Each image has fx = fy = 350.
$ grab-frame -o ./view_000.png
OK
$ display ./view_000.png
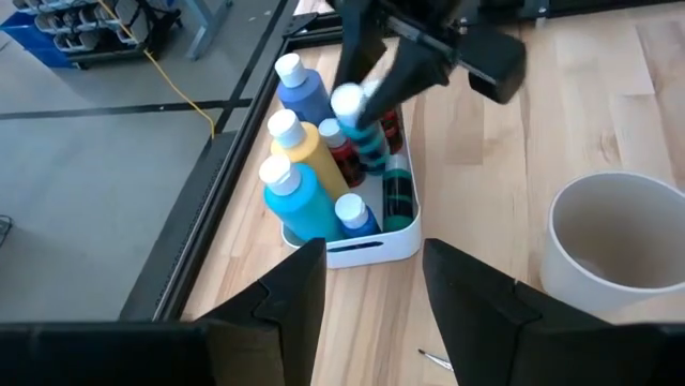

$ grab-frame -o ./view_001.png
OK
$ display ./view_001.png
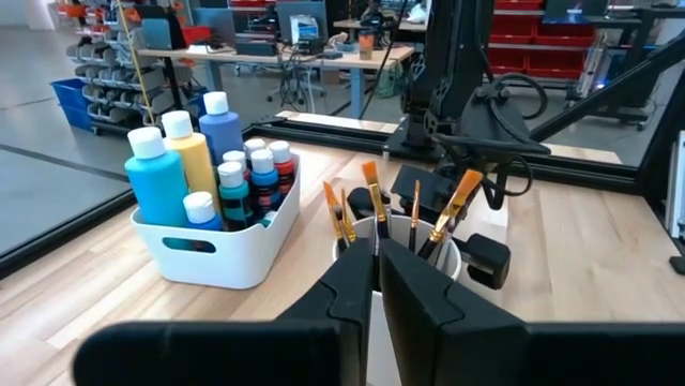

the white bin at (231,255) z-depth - 35 centimetres
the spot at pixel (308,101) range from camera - 351 centimetres
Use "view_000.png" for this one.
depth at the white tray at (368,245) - 34 centimetres
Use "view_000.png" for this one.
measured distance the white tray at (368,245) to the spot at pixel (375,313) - 8 centimetres
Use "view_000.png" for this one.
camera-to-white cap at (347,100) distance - 27 centimetres
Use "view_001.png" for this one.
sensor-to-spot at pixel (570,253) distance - 42 centimetres
